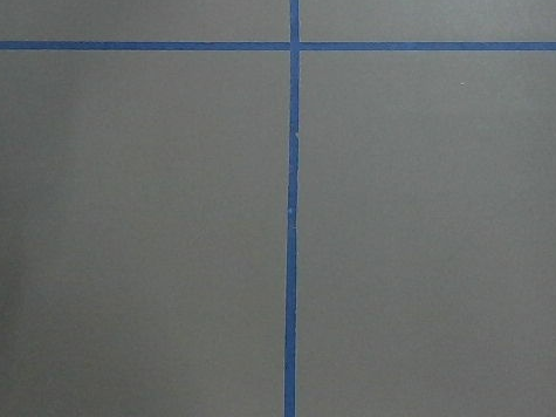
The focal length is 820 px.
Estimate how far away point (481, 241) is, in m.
0.825
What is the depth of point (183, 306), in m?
0.799
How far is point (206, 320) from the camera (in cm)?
79.6
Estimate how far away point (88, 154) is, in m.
0.854
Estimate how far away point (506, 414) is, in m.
0.766
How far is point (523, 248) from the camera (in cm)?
82.2
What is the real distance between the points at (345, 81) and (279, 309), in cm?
25.8
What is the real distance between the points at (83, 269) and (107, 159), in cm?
11.6
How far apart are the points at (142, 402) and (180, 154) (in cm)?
24.9
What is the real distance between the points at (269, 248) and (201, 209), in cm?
8.0
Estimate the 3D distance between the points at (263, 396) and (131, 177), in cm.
26.0
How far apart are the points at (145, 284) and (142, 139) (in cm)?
15.2
